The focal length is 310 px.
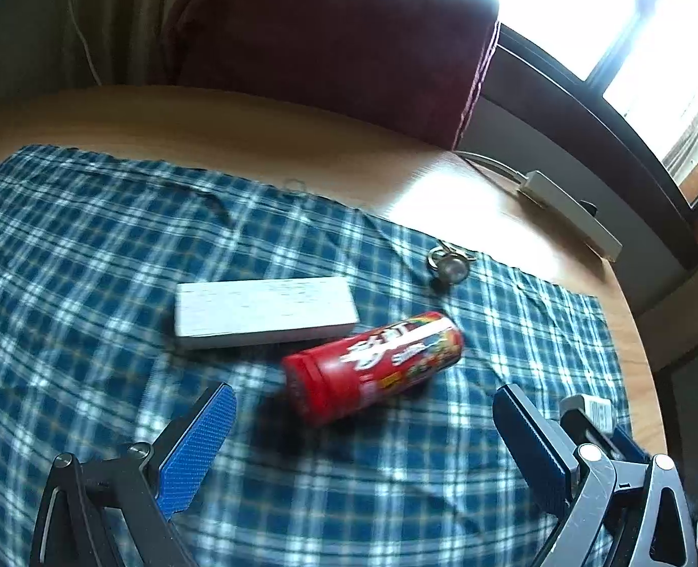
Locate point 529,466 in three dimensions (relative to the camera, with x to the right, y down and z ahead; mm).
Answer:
(52, 53, 67)

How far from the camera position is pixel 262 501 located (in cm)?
10.7

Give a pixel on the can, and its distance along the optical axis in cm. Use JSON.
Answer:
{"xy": [373, 367], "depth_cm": 12.9}

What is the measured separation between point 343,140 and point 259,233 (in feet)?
0.55

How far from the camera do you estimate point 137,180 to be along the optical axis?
18.4cm

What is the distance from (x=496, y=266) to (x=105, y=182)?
32.9cm

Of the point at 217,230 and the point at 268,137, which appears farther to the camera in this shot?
the point at 268,137

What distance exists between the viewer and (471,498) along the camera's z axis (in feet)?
0.42

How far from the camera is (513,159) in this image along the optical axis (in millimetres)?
534

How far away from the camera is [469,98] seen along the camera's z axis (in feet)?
1.06

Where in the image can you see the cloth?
[84, 255]

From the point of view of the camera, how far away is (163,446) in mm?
65

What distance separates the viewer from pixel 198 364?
0.434 feet

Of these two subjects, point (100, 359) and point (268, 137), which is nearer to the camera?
point (100, 359)

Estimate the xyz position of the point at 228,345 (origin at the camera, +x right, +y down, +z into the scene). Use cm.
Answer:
(-5.7, 2.9, 13.8)

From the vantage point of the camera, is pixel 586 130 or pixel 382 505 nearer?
pixel 382 505

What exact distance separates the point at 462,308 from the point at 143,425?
0.20 m

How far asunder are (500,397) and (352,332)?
94mm

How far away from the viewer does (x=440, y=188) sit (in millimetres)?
301
